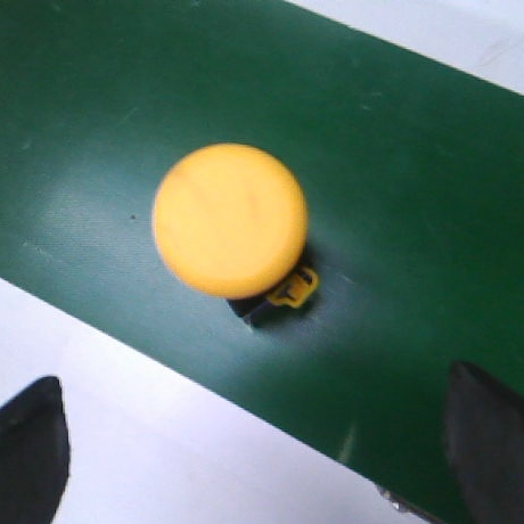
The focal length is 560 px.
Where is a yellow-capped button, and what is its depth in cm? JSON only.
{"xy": [229, 210], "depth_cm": 13.2}
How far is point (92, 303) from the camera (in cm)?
20.9
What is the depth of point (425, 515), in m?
0.19
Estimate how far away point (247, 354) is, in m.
0.20
